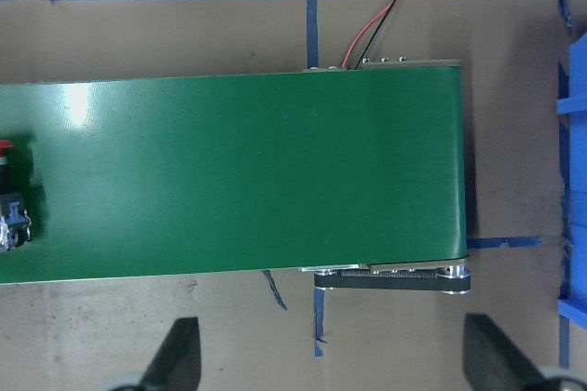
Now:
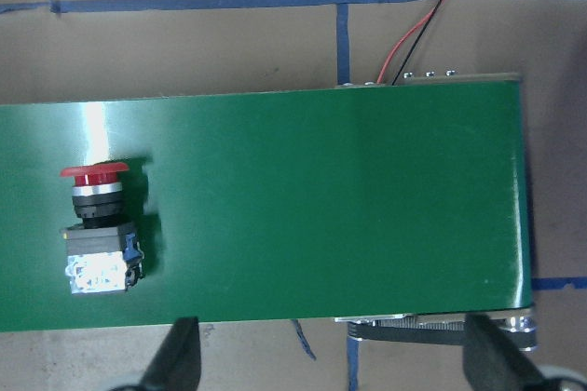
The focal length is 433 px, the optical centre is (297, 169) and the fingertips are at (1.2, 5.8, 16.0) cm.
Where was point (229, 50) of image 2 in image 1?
[210, 36]
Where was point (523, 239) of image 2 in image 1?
[460, 202]
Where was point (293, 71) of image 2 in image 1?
[267, 55]
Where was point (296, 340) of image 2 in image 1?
[270, 293]
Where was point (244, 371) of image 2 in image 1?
[224, 321]
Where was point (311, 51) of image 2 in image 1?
[284, 38]
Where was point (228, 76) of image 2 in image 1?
[209, 60]
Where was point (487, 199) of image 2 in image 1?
[431, 169]
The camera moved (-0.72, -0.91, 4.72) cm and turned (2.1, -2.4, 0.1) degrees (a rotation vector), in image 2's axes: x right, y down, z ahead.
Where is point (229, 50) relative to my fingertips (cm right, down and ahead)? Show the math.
Match in image 1: (210, 36)
Lens distortion: small
Without the rotation = (210, 36) rotated by (-2.1, 2.4, -0.1) degrees = (229, 54)
Shift in y = 54 - 50 = 4 px, too small to triangulate
Depth ≈ 35.6 cm
Right of the camera = (x - centre x) × depth / focal length = (229 - 297) × 35.6 / 433 = -5.6 cm
Down from the camera = (y - centre y) × depth / focal length = (50 - 169) × 35.6 / 433 = -9.8 cm
From the fingertips = (right, down, depth) - fingertips = (-5.6, -9.8, 35.6) - (1.2, 5.8, 16.0) = (-6.8, -15.6, 19.6) cm
Between the fingers? no
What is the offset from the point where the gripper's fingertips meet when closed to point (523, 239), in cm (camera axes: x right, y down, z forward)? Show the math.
Match in image 1: (460, 202)
Lens distortion: small
Without the rotation = (460, 202) rotated by (-2.1, 2.4, -0.1) degrees = (482, 218)
Shift in x = 482 - 523 = -41 px
Pixels from centre = 482 - 297 = 185 px
Depth = (focal length × move right - pixels from centre × move ahead) / shift = (433 × (-0.72) - 185 × 4.72) / (-41) = (-311.76 - 873.2) / (-41) = -1184.96 / (-41) = 28.9 cm
Right of the camera = (x - centre x) × depth / focal length = (523 - 297) × 28.9 / 433 = 15.1 cm
Down from the camera = (y - centre y) × depth / focal length = (239 - 169) × 28.9 / 433 = 4.7 cm
From the fingertips = (right, down, depth) - fingertips = (15.1, 4.7, 28.9) - (1.2, 5.8, 16.0) = (13.9, -1.1, 12.9) cm
Between the fingers? no
